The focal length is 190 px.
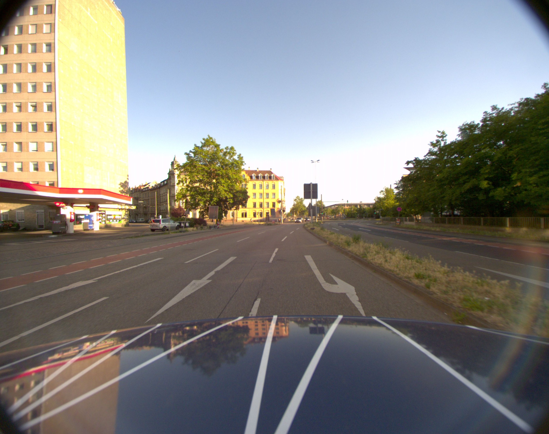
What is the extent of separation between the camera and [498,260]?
7033mm

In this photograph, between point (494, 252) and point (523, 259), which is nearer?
point (523, 259)

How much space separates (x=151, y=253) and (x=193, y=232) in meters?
13.3

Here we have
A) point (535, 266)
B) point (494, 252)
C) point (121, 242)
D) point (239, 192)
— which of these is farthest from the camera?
point (239, 192)

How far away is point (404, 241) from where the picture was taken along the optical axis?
12.4 meters

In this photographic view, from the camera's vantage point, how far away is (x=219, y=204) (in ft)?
118

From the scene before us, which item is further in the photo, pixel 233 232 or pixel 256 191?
pixel 256 191

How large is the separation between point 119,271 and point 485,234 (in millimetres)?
23462

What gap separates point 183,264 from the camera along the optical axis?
7265 millimetres

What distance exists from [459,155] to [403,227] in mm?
10462

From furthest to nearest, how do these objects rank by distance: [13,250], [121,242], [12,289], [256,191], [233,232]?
[256,191] > [233,232] > [121,242] > [13,250] > [12,289]

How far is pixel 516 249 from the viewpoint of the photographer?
925 centimetres

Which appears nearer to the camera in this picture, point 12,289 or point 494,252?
point 12,289

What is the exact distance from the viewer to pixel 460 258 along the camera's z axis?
725 centimetres

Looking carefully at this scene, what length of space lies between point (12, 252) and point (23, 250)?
0.63m

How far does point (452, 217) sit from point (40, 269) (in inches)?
1385

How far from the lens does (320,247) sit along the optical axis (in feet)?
33.3

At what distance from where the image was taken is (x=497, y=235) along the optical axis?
13.9 meters

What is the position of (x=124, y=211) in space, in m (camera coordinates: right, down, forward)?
(-30.11, -1.45, 38.51)

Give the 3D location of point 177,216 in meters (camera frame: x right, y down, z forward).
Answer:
(-16.44, -0.36, 32.39)

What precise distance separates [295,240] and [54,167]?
133ft

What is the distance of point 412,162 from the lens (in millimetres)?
25385

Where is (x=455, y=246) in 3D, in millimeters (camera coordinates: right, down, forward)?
(9526, 1475, 10235)
